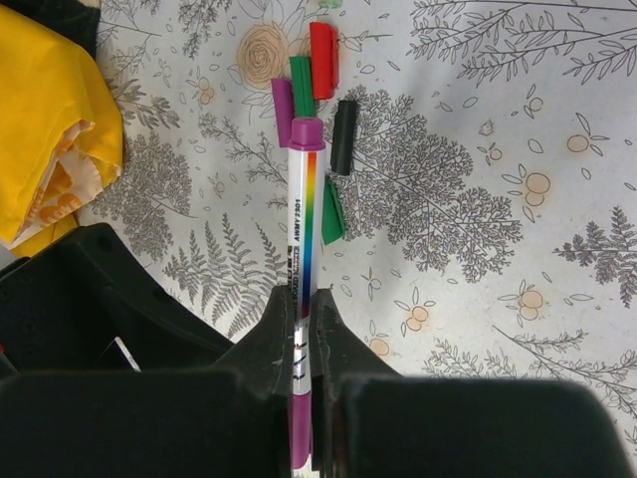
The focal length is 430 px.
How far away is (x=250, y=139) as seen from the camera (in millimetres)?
289

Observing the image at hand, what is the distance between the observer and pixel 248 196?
0.979 ft

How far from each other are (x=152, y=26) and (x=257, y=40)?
0.095 metres

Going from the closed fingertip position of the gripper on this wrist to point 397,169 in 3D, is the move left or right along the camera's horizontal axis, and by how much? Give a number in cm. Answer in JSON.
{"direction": "right", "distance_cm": 4.9}

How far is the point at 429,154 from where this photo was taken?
9.25 inches

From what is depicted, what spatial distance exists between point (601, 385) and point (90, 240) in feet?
0.824

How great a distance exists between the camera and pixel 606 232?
0.668 feet

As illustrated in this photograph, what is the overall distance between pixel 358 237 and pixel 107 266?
0.143 metres

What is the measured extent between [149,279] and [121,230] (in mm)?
208

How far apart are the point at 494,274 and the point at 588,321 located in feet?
0.160

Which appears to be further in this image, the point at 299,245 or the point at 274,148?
the point at 274,148

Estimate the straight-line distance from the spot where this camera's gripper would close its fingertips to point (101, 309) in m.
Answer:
0.095

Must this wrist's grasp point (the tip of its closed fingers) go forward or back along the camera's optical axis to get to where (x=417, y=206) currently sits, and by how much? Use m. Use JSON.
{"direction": "forward", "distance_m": 0.095}

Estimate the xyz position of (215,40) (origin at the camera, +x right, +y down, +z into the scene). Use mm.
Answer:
(-69, -133, 286)

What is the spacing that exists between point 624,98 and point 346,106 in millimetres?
130

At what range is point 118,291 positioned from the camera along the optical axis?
0.569ft

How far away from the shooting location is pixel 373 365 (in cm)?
8.1

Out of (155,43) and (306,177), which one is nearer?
(306,177)

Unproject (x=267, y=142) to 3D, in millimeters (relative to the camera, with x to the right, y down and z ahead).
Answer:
(-34, -63, 283)

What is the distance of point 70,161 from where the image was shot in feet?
1.095

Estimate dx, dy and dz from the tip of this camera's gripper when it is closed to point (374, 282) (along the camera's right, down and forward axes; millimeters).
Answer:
(39, 7, 116)

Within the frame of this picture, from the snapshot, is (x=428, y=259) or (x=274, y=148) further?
(x=274, y=148)

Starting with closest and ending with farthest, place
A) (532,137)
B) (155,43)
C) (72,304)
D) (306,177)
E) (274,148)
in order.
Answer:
(306,177) < (72,304) < (532,137) < (274,148) < (155,43)

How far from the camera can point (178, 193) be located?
330 millimetres

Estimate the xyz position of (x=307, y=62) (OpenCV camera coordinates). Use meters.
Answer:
(-0.007, -0.101, 0.248)

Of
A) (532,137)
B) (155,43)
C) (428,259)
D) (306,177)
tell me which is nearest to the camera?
(306,177)

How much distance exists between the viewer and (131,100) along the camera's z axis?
0.334m
